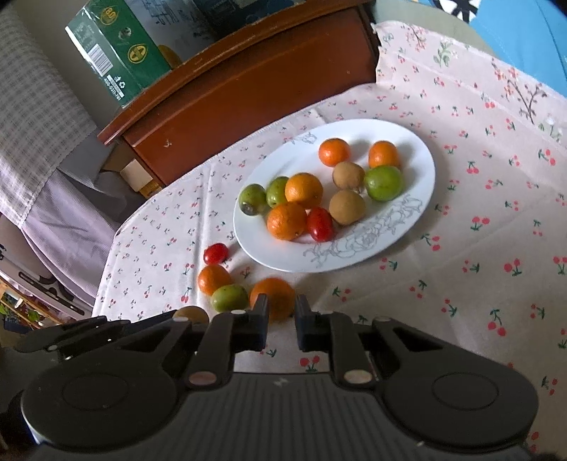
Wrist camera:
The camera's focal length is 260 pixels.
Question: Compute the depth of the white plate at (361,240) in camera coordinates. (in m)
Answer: 0.188 m.

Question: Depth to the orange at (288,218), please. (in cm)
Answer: 21.2 cm.

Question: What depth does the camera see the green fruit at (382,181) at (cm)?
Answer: 19.2 cm.

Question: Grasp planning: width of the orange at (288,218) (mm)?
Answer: 33 mm.

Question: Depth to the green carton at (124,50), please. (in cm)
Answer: 25.9 cm.

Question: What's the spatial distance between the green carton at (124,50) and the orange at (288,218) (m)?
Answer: 0.350 m.

